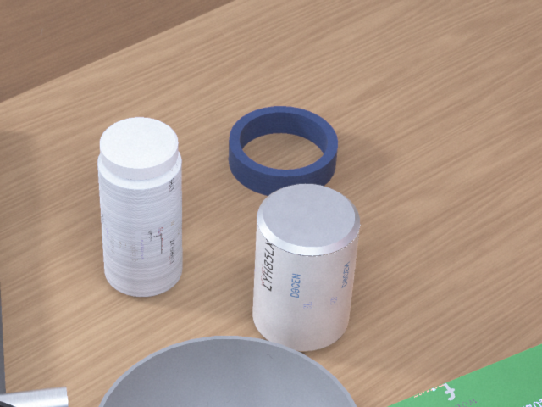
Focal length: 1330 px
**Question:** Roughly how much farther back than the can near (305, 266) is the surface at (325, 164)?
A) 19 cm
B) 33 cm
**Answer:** A

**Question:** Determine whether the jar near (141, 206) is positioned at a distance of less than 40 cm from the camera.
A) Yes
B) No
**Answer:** B

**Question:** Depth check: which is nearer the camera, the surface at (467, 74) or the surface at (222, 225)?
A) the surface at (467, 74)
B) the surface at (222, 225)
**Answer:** B

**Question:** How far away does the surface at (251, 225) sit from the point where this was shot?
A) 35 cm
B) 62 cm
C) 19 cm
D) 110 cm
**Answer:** D

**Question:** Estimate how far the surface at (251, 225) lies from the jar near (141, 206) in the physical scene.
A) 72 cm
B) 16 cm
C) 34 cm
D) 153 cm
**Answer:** B

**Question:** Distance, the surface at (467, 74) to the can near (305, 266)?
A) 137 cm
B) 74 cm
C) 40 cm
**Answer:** C

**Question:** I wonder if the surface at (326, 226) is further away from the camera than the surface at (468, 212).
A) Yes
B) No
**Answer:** B

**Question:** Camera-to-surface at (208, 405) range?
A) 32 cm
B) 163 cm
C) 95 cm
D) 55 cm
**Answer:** C

